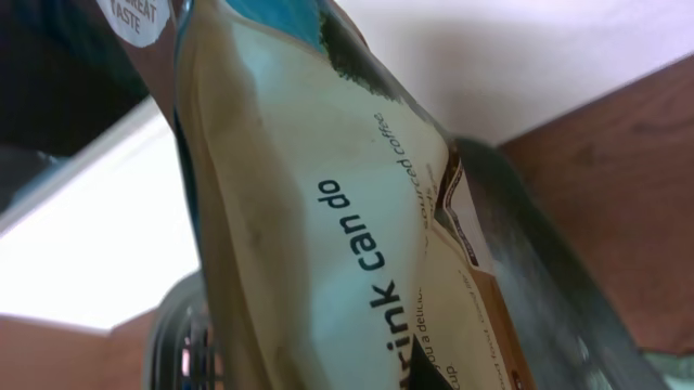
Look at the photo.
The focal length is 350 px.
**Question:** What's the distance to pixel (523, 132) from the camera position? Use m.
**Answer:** The depth is 0.570 m.

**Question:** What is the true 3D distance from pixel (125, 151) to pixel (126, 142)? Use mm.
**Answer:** That's roughly 17 mm.

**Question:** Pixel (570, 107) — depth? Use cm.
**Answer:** Approximately 54.4 cm.

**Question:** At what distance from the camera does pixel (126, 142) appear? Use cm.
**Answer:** Approximately 46.9 cm.

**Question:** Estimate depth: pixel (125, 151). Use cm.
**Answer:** Around 47.9 cm.

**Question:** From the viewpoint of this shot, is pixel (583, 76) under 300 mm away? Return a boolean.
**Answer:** false

